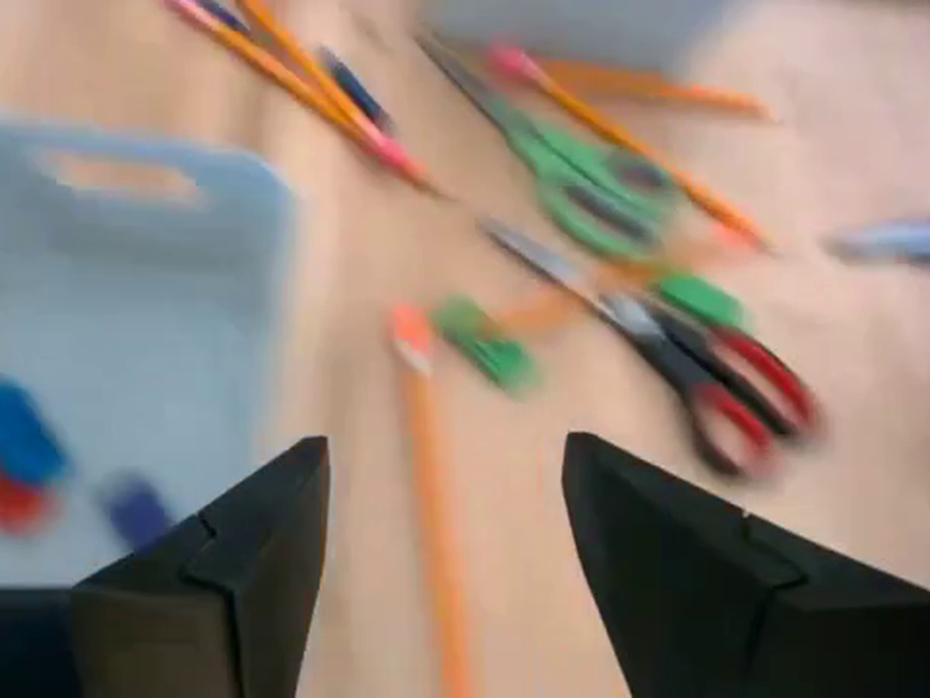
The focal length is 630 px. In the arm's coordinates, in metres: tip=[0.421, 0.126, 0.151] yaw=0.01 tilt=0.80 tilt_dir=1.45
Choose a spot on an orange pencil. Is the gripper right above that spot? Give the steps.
Orange pencil: pixel (429, 507)
Spot straight below the gripper: (358, 560)
Error right in the picture ≈ 0.030 m
Error up in the picture ≈ 0.023 m
Picture right, in the arm's axes = (cos(yaw), sin(yaw)) = (cos(0.01), sin(0.01)) = (1.000, 0.010)
Picture up, in the arm's axes = (-sin(yaw), cos(yaw)) = (-0.010, 1.000)
Move = error right × picture right + error up × picture up = 0.030 × (1.000, 0.010) + 0.023 × (-0.010, 1.000) = (0.030, 0.023) m
Goal = tip + move = (0.421, 0.126) + (0.030, 0.023) = (0.451, 0.149) m
Length of the move = √(0.030² + 0.023²) = 0.038 m
Lined up (within 0.02 m)? 0.038 ≥ 0.02, so no
